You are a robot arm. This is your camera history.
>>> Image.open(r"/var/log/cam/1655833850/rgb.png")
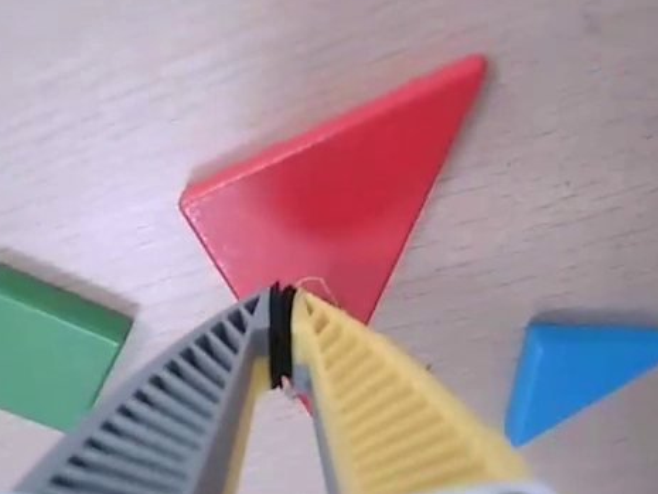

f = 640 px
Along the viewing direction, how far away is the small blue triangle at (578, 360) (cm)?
15.5 cm
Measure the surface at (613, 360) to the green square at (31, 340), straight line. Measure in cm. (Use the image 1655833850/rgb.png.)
13.6 cm
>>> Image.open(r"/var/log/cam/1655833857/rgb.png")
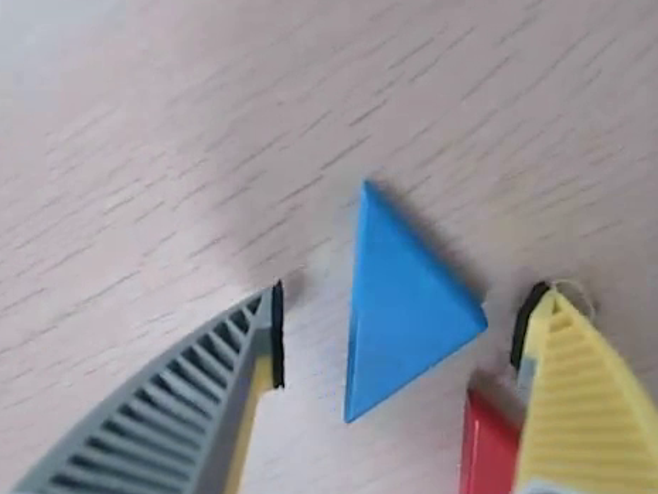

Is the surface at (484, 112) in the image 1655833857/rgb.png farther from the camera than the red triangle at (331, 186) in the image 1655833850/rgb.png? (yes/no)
no
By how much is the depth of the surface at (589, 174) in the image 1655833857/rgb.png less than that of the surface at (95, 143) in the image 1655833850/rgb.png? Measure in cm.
3.0 cm
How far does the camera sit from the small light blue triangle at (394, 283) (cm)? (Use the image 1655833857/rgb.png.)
11.1 cm
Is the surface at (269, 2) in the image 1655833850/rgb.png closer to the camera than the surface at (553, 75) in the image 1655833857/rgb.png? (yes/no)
no
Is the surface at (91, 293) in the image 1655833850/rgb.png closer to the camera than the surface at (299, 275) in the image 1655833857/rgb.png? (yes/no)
no
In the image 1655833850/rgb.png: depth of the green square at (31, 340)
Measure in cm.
15.0 cm
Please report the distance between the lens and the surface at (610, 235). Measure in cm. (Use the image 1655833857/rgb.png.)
10.7 cm
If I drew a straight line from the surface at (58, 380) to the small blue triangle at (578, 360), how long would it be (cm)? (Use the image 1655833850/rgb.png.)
12.4 cm
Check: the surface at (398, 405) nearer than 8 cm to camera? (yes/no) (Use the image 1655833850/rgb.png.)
no
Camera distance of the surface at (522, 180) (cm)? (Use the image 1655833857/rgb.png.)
10.4 cm
